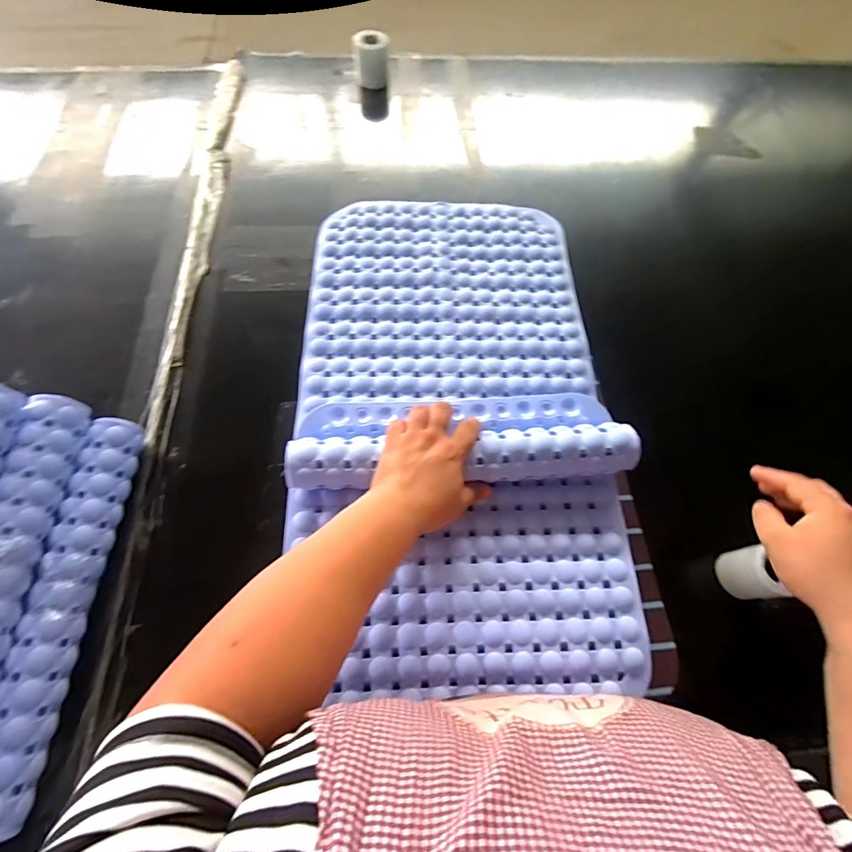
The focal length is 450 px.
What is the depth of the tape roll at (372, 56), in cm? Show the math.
Opposite edges: (371, 29), (371, 91)
Physical size ~ 11.9 cm
Size in pixels = 91 - 29 = 62 px
Depth = focal length * physical size / size in pixels = 450 * 11.9 / 62 = 86.4 cm
